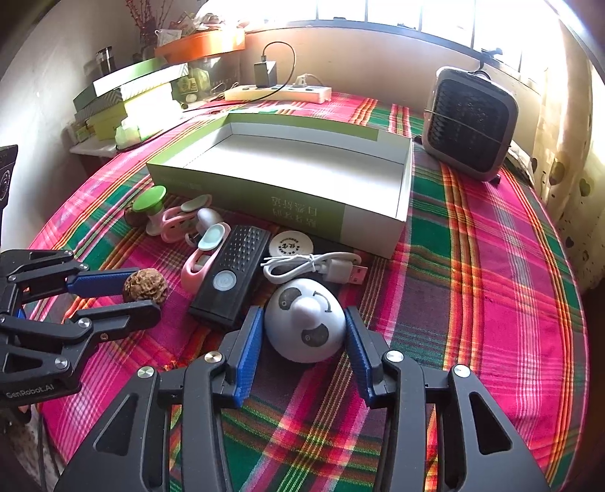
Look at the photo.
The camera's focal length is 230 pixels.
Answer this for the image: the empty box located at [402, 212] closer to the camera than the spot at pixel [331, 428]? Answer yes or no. No.
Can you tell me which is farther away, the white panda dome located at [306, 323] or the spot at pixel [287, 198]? Probably the spot at pixel [287, 198].
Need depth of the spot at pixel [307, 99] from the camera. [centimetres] The spot at pixel [307, 99] sits about 40.3 cm away.
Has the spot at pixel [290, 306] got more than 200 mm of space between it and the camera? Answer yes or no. No.
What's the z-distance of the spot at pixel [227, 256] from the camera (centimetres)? I'd estimate 13.0 cm.
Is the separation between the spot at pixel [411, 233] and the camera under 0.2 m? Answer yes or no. Yes.
